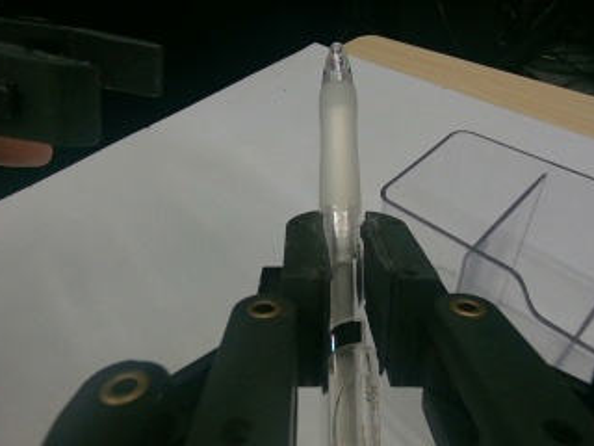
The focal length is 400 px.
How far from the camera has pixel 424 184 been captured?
18.1 cm

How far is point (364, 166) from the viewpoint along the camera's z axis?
0.340 m

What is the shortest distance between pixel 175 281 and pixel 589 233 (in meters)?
0.242

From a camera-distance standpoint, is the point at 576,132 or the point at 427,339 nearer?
the point at 427,339

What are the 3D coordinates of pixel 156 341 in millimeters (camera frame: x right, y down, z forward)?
(-87, 73, 253)

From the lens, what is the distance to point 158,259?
0.301 meters

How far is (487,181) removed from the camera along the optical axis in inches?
7.37

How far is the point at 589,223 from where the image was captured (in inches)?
6.38

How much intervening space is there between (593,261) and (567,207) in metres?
0.027

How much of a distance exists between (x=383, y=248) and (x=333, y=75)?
45mm

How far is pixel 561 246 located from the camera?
177 millimetres

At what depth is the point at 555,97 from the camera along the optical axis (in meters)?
0.396

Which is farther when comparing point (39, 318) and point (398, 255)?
point (39, 318)

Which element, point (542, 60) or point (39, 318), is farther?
point (542, 60)

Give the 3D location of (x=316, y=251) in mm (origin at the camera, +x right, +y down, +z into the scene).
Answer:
(4, 6, 80)

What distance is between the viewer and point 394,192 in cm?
16.9

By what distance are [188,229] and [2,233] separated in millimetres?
169
